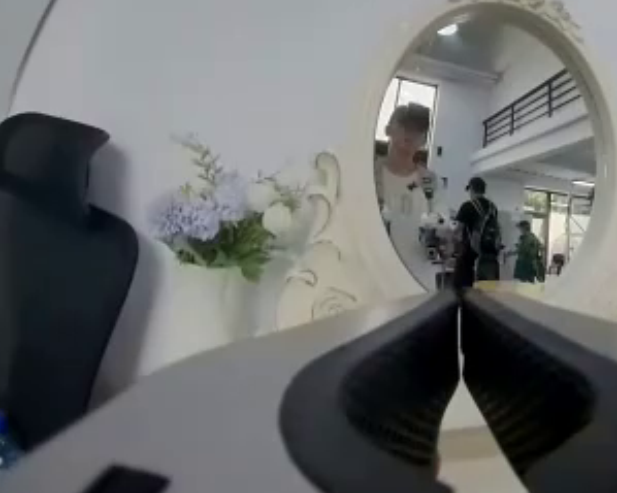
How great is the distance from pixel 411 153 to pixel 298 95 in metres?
0.20

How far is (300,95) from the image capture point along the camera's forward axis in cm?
46.2

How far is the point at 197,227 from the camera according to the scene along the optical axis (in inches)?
14.16

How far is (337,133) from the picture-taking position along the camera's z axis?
454mm

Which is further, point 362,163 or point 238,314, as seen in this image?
point 238,314

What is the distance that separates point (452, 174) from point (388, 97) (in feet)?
0.57

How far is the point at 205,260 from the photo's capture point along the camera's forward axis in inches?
15.80

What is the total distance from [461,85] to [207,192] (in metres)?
0.44

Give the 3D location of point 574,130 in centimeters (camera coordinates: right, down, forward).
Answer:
(50.8, -20.3, 42.6)

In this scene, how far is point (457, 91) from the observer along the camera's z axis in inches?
18.10

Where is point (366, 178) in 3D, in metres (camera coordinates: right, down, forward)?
(0.080, -0.097, 0.449)

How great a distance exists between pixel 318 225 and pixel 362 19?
0.35 meters

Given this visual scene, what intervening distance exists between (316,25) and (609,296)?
2.345ft

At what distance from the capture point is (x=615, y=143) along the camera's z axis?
356 millimetres

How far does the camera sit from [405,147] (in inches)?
18.53

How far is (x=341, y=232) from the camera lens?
1.530 feet

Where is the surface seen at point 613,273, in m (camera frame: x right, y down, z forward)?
(0.513, 0.095, 0.391)

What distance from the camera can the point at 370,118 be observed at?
1.453ft

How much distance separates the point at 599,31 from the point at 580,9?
0.219 feet
